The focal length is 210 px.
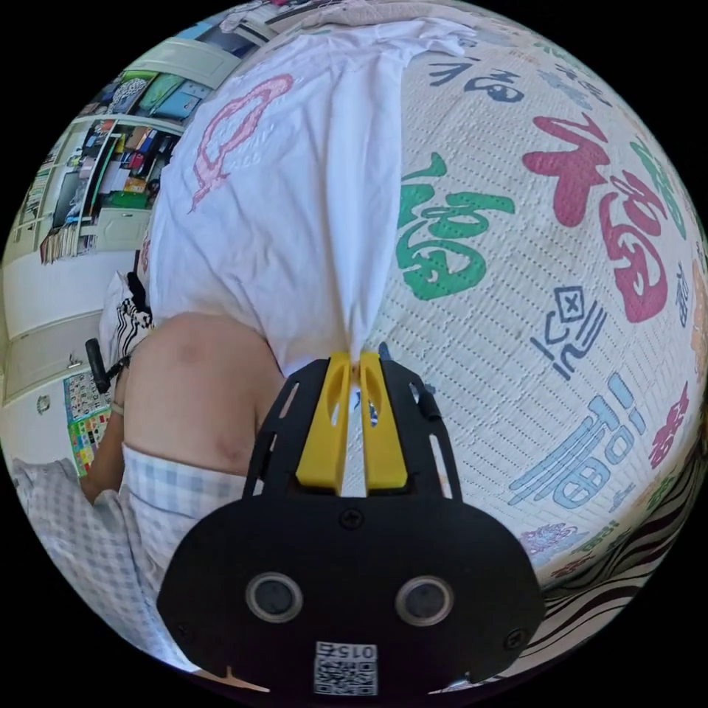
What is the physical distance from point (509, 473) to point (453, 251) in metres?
0.188

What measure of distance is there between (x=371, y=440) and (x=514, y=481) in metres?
0.177

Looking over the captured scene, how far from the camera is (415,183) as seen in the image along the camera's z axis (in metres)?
0.116

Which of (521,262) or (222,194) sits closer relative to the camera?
(521,262)

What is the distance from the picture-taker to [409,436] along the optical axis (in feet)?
0.232

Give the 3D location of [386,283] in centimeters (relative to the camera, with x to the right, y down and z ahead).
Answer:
(2.6, -5.6, 14.6)

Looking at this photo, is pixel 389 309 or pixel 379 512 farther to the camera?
pixel 389 309

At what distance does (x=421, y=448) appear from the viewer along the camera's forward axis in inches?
2.62

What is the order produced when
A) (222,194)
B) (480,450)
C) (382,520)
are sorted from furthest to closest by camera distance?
1. (222,194)
2. (480,450)
3. (382,520)

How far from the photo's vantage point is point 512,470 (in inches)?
5.31

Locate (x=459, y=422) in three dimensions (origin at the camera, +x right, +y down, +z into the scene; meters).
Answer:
(0.086, 0.049, 0.148)

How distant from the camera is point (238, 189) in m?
0.176

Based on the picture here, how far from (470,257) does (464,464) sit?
16.6 centimetres

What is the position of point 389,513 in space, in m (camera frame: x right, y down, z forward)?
(0.010, 0.040, 0.045)

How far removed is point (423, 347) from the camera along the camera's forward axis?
0.484 feet

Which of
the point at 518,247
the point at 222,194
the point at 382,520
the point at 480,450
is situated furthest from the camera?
the point at 222,194

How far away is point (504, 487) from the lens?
14.1 centimetres

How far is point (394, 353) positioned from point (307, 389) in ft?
0.291

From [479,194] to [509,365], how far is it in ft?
0.403

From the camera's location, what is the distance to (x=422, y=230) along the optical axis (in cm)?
12.4

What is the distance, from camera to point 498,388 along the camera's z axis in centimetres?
12.9

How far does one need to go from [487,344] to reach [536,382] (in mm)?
50
